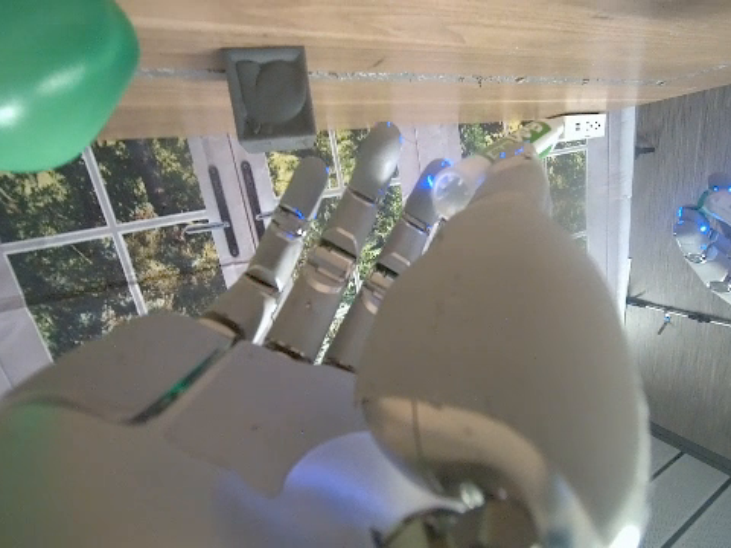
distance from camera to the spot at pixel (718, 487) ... 1480 millimetres
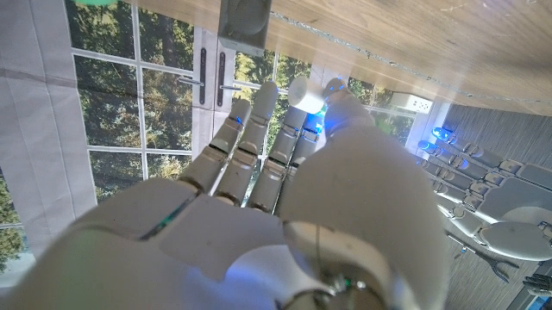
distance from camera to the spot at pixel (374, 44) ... 289 millimetres
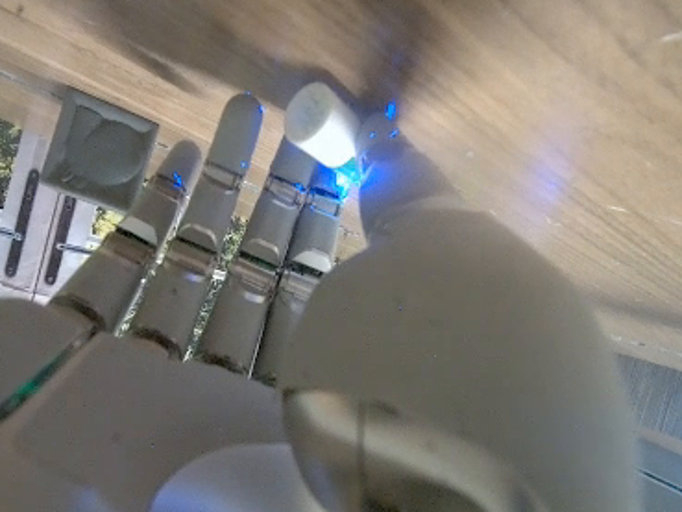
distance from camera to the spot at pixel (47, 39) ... 153 millimetres
